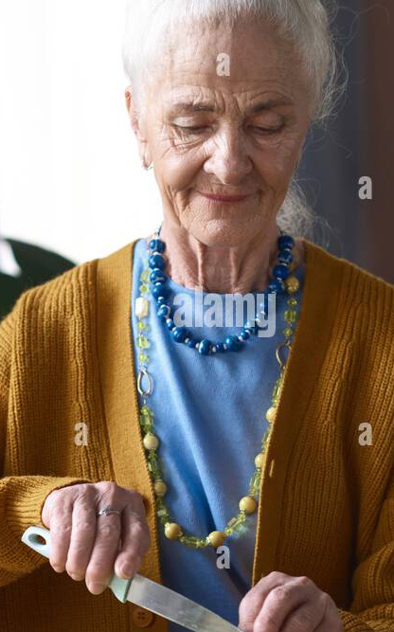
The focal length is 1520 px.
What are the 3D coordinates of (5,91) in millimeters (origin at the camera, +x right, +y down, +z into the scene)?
(-513, -601, 4094)

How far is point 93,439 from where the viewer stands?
1.87m

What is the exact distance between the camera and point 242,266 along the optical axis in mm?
1929

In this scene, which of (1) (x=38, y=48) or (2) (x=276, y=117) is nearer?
(2) (x=276, y=117)

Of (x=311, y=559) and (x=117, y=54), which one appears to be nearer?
(x=311, y=559)

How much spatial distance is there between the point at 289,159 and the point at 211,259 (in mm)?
172

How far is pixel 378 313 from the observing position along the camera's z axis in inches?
75.3

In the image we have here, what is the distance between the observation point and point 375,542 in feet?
5.99

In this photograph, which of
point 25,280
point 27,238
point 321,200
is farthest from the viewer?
point 321,200

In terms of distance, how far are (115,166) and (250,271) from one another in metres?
2.40

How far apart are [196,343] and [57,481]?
1.17 feet

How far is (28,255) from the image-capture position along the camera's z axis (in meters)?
2.91

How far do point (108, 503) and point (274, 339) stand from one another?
46cm

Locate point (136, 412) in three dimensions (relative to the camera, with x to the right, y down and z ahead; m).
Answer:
(-0.07, 0.12, 1.84)

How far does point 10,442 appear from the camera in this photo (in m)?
1.86

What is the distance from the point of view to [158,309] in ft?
6.33

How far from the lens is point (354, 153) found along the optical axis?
5438mm

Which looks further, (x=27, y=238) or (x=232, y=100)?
(x=27, y=238)

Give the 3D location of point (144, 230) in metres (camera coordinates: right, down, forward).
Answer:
(-0.15, -0.24, 4.30)

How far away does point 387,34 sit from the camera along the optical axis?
5517mm

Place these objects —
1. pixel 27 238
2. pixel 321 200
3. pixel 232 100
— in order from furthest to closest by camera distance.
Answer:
pixel 321 200 > pixel 27 238 > pixel 232 100

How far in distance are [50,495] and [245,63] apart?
0.56m

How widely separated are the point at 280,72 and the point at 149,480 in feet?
1.67
